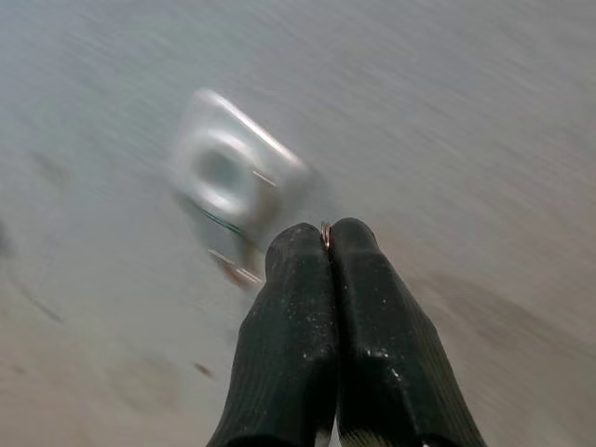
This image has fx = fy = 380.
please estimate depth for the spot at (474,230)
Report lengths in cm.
10.1 cm
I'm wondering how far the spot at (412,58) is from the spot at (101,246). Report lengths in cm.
17.0 cm
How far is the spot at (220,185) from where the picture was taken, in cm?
12.5 cm
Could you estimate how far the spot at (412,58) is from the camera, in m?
0.092 m
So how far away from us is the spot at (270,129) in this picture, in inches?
4.6 in
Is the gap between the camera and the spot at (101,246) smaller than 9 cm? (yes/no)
No
